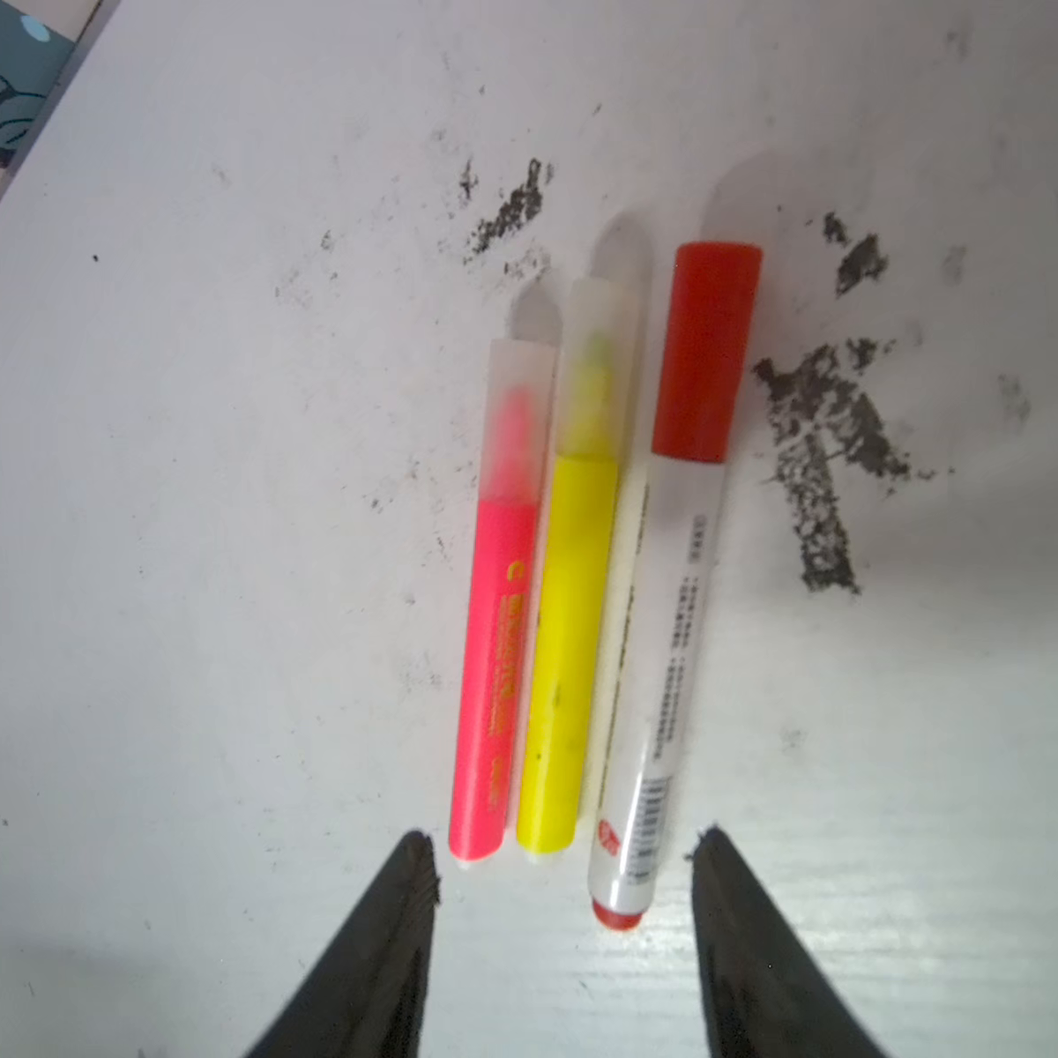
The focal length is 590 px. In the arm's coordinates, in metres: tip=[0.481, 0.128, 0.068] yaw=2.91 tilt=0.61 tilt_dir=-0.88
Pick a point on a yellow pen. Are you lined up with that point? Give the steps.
Yellow pen: at (598, 350)
Spot straight below the gripper: (657, 749)
Error right in the image ≈ -0.016 m
Error up in the image ≈ 0.081 m
Image right, in the arm's axes = (cos(yaw), sin(yaw)) = (cos(2.91), sin(2.91)) = (-0.973, 0.230)
Image up, in the arm's axes = (-sin(yaw), cos(yaw)) = (-0.230, -0.973)
Move = error right × image right + error up × image up = -0.016 × (-0.973, 0.230) + 0.081 × (-0.230, -0.973) = (-0.003, -0.082) m
Target = tip + move = (0.481, 0.128) + (-0.003, -0.082) = (0.478, 0.046) m
Length of the move = √((-0.003)² + (-0.082)²) = 0.082 m
Lined up (within 0.02 m)? 0.082 ≥ 0.02, so no
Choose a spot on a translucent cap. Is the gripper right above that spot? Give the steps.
Translucent cap: at (522, 361)
Spot straight below the gripper: (657, 749)
Error right in the image ≈ -0.035 m
Error up in the image ≈ 0.080 m
Image right, in the arm's axes = (cos(yaw), sin(yaw)) = (cos(2.91), sin(2.91)) = (-0.973, 0.230)
Image up, in the arm's axes = (-sin(yaw), cos(yaw)) = (-0.230, -0.973)
Move = error right × image right + error up × image up = -0.035 × (-0.973, 0.230) + 0.080 × (-0.230, -0.973) = (0.016, -0.086) m
Target = tip + move = (0.481, 0.128) + (0.016, -0.086) = (0.497, 0.042) m
Length of the move = √(0.016² + (-0.086)²) = 0.087 m
Lined up (within 0.02 m)? 0.087 ≥ 0.02, so no
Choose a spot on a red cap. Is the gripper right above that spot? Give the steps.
Red cap: at (716, 277)
Spot straight below the gripper: (657, 749)
Error right in the image ≈ 0.012 m
Error up in the image ≈ 0.091 m
Image right, in the arm's axes = (cos(yaw), sin(yaw)) = (cos(2.91), sin(2.91)) = (-0.973, 0.230)
Image up, in the arm's axes = (-sin(yaw), cos(yaw)) = (-0.230, -0.973)
Move = error right × image right + error up × image up = 0.012 × (-0.973, 0.230) + 0.091 × (-0.230, -0.973) = (-0.033, -0.086) m
Target = tip + move = (0.481, 0.128) + (-0.033, -0.086) = (0.448, 0.042) m
Length of the move = √((-0.033)² + (-0.086)²) = 0.092 m
Lined up (within 0.02 m)? 0.092 ≥ 0.02, so no
